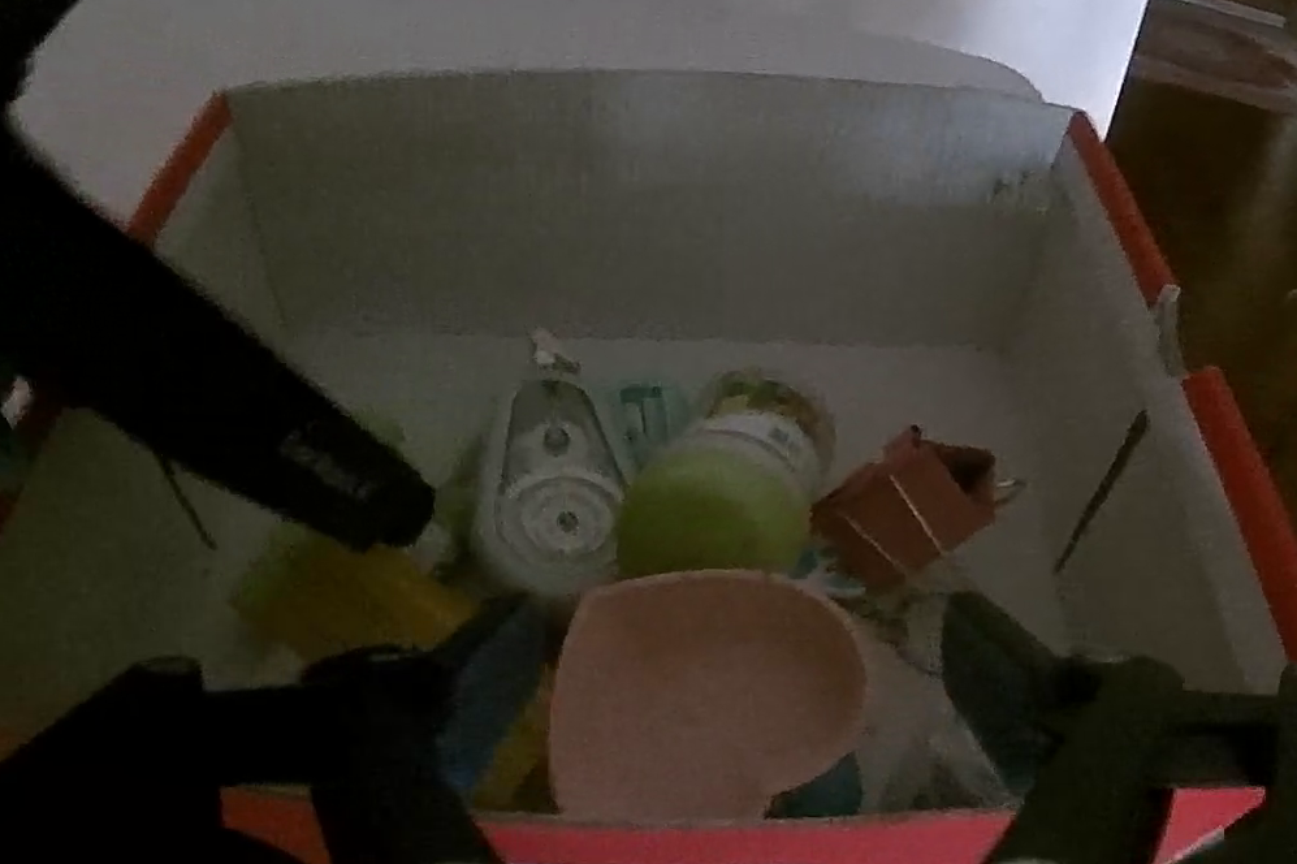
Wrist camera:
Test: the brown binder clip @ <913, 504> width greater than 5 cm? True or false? False.
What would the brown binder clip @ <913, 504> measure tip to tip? About 4.9 cm.
